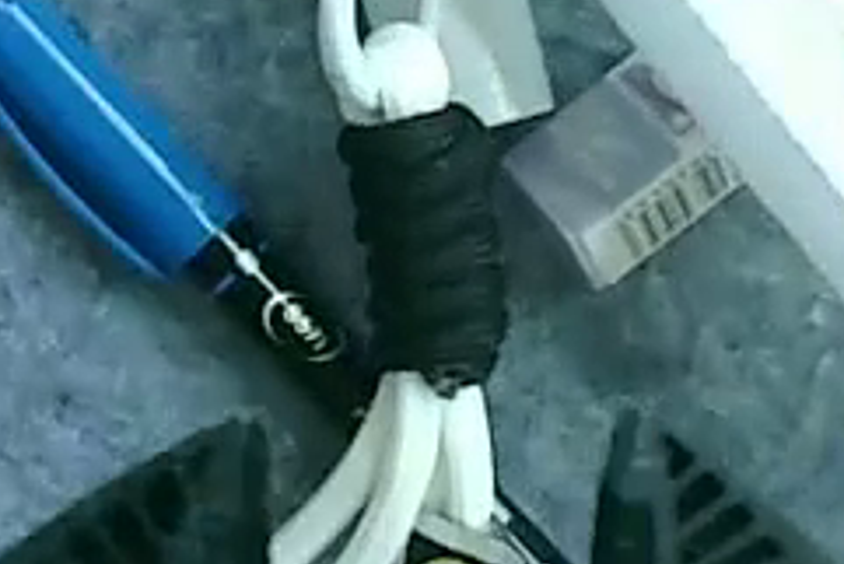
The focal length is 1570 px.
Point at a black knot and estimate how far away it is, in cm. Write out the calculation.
Pixel: (425, 222)
Endpoints: (413, 120), (459, 386)
Size in pixels = sqrt((459 - 413)**2 + (386 - 120)**2) = 270 px
Physical size ~ 3.1 cm
Distance = focal length * physical size / size in pixels = 1570 * 3.1 / 270 = 18.0 cm
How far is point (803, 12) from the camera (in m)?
0.167
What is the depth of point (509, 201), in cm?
20.7
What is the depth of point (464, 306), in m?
0.180
